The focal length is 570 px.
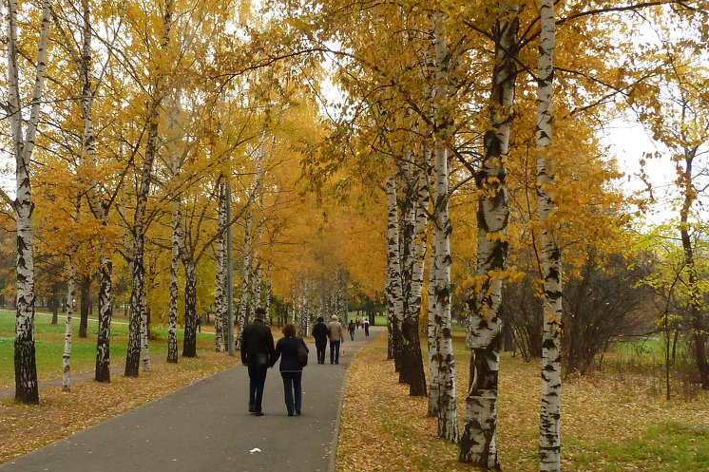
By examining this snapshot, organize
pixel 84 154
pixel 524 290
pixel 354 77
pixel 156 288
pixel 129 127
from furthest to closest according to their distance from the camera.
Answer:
pixel 156 288 > pixel 524 290 > pixel 129 127 > pixel 84 154 > pixel 354 77

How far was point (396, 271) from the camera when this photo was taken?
56.9 feet

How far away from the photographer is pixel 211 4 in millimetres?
16860

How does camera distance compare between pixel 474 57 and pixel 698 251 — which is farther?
pixel 698 251

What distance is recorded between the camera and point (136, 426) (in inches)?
370

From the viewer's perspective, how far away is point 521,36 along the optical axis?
7987mm

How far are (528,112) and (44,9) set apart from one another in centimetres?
953

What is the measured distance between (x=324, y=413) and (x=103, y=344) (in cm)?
724

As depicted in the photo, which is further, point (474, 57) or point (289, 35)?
point (474, 57)

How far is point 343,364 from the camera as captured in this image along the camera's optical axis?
73.1ft

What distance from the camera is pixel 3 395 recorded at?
12474mm

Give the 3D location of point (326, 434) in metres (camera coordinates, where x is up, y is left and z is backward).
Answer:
(-3.37, 0.49, -9.48)

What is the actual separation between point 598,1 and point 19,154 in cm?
974

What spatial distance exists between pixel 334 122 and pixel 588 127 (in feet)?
13.0

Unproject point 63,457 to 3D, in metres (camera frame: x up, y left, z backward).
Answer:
(-3.09, 4.05, -7.34)

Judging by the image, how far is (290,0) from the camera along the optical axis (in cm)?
757

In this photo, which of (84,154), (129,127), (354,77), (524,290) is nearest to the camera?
(354,77)

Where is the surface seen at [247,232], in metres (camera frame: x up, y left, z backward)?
(0.17, 5.26, -27.20)

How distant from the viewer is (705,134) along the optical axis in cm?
936

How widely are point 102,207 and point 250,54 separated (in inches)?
321

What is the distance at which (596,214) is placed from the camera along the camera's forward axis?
24.2 feet

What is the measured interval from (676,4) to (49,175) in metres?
12.6
